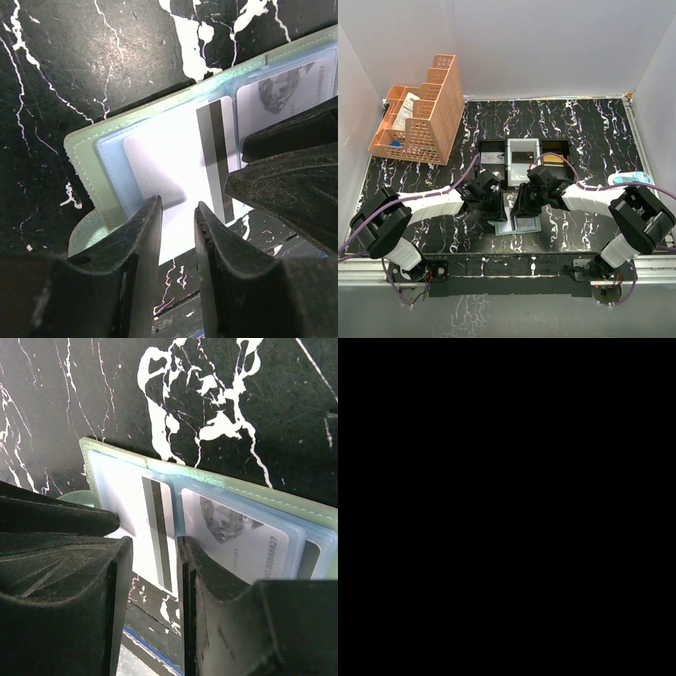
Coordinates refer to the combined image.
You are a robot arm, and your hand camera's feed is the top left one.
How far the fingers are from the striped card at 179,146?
Estimated at 0.03 m.

